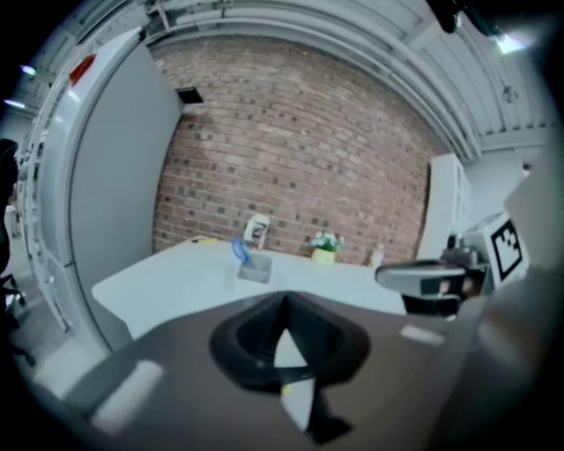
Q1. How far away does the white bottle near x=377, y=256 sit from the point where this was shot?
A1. 78.4 cm.

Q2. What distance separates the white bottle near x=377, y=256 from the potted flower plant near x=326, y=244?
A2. 44.2 cm.

